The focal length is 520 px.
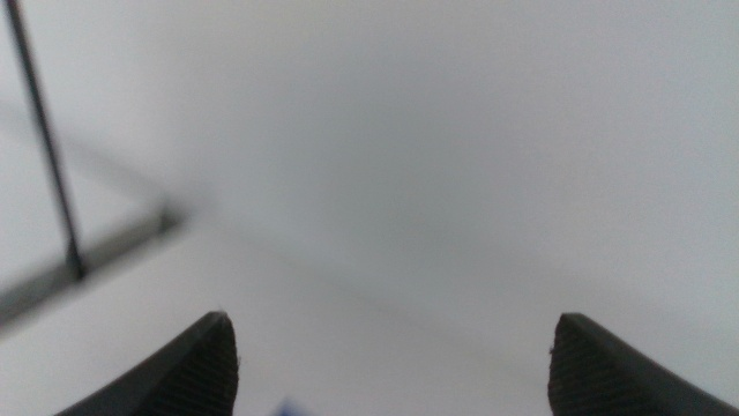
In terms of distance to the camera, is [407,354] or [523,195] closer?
[523,195]

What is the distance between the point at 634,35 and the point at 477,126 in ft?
0.584

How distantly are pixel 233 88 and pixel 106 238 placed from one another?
0.363 meters

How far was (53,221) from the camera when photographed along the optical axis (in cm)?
87.8

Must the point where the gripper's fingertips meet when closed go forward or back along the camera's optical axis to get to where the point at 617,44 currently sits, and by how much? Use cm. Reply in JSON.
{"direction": "forward", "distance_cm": 34.3}

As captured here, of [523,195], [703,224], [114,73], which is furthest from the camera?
[114,73]

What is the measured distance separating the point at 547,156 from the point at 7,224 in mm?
850

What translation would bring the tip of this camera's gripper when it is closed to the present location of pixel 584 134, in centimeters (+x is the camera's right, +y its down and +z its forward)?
(20.4, -10.2, 39.6)

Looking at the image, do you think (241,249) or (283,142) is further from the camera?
(241,249)

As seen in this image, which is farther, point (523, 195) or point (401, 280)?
point (401, 280)

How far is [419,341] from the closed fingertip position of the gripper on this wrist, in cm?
61.0

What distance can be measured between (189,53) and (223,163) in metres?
0.182

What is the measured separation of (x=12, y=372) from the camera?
24.56 inches

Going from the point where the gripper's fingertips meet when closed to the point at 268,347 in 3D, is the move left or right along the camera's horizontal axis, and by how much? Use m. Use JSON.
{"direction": "left", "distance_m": 0.138}

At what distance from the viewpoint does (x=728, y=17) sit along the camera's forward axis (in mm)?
408

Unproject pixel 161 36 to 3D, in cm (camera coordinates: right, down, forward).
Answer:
(-32.8, -26.8, 82.6)

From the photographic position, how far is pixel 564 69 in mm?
498

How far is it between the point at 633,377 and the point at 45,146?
0.830m

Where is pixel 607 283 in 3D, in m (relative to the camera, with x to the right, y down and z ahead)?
(0.259, 0.084, 0.571)

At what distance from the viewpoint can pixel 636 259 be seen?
21.28 inches

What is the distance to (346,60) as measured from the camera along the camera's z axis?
25.24 inches

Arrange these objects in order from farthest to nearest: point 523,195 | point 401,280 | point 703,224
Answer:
point 401,280 > point 523,195 > point 703,224

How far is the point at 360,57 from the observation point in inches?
24.65

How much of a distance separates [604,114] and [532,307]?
25.6cm

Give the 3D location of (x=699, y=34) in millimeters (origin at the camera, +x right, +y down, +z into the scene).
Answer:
(266, -139, 423)

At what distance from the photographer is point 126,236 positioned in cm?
94.2

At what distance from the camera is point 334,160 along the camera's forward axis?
729 millimetres
